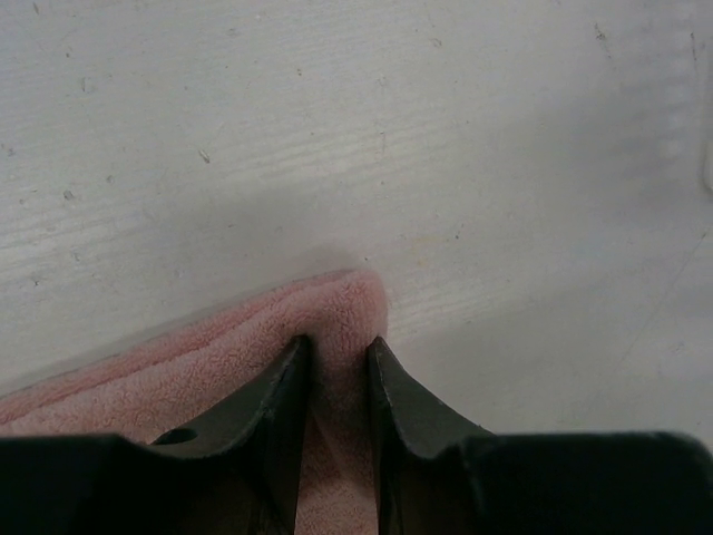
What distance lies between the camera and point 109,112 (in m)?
0.134

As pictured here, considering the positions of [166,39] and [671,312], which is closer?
[166,39]

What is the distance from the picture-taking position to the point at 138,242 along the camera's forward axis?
141 millimetres

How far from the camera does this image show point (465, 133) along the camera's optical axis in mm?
157

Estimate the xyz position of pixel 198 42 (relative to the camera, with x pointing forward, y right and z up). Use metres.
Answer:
(0.137, -0.052, 0.073)

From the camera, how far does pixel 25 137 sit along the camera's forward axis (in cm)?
13.1

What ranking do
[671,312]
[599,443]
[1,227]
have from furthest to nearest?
[671,312] > [1,227] > [599,443]

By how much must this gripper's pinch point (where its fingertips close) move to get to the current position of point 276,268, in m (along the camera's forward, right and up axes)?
(0.002, -0.022, 0.025)

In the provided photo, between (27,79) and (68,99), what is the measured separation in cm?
1.2

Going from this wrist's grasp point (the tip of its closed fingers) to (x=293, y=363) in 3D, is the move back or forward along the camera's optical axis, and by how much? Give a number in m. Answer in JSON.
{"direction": "back", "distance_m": 0.033}

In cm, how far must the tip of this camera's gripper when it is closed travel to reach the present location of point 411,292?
3.3

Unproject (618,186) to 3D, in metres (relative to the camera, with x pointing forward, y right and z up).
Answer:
(0.172, 0.102, 0.034)

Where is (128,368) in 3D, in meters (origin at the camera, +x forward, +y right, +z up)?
(0.140, -0.076, -0.032)

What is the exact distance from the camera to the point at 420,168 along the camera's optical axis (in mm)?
156

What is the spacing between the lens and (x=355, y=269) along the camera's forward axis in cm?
15.6

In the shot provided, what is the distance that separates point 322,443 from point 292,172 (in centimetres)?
9.3

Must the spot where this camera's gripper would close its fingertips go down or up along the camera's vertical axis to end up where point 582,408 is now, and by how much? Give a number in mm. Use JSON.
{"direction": "down", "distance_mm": 34}

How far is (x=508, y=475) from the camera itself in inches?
1.26

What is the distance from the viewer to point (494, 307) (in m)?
0.169

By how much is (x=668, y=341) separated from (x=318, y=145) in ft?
0.558

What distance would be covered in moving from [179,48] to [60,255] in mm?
76

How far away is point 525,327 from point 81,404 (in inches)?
6.22

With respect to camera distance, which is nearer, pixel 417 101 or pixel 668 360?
pixel 417 101

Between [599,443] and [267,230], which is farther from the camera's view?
[267,230]

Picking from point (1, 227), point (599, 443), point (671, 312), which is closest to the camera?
point (599, 443)

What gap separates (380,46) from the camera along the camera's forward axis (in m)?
0.147

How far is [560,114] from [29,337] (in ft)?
0.660
